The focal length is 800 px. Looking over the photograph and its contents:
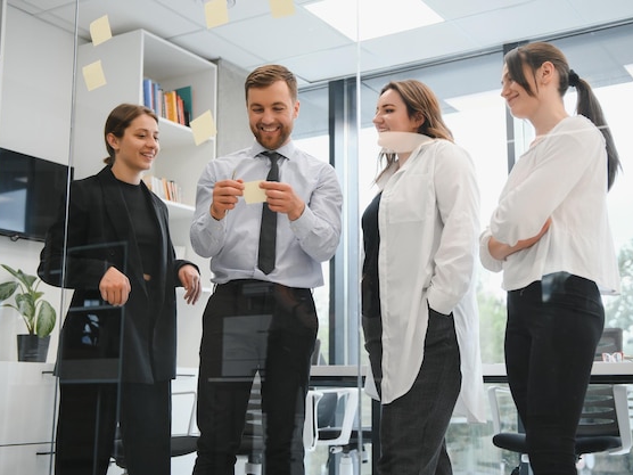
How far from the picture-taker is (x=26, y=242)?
309 centimetres

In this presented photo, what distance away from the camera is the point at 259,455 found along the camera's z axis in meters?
2.39

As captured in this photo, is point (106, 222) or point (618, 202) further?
point (106, 222)

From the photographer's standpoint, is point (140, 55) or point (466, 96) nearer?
point (466, 96)

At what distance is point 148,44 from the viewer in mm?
2978

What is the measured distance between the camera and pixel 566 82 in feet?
6.86

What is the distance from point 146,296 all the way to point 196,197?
16.2 inches

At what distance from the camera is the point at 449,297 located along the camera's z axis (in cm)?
201

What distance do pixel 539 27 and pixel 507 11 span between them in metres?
0.15

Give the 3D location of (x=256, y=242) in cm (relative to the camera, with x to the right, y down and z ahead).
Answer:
(-18, 1, 244)

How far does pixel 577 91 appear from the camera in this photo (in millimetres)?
2084

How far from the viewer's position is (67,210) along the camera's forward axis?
3.06 metres

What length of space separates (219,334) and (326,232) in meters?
0.47

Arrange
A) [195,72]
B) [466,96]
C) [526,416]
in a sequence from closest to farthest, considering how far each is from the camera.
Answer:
[526,416] < [466,96] < [195,72]

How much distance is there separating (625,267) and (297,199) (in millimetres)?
958

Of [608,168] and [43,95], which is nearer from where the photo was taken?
[608,168]

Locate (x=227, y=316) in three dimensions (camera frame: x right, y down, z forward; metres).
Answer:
(-0.28, 0.24, 2.49)

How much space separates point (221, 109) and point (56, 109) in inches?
31.0

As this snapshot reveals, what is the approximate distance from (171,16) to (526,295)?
5.66ft

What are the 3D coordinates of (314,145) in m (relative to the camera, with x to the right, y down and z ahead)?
(-0.01, -0.29, 2.55)

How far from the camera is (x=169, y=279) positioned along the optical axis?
2.74 m

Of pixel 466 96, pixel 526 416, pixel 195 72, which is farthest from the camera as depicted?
pixel 195 72

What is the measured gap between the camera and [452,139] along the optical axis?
88.2 inches
